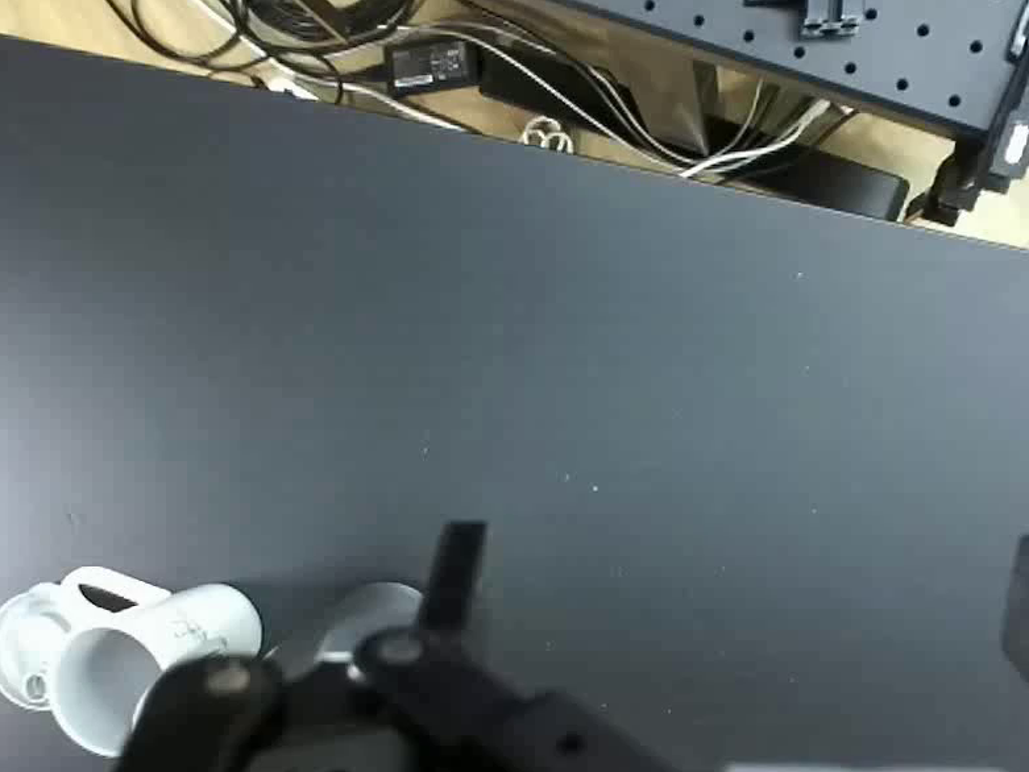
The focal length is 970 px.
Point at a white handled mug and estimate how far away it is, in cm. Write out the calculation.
Location: (200, 623)
Edges: (57, 722), (237, 590)
Span in pixels = √((237 - 57)² + (722 - 590)²) = 223 px
Actual span ≈ 14.1 cm
Depth = focal length × actual span / span in pixels = 970 × 14.1 / 223 = 61.3 cm
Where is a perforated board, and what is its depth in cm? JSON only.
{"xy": [920, 66], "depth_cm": 54.3}
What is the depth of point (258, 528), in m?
0.703
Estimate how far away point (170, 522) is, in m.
0.714
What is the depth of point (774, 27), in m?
0.558
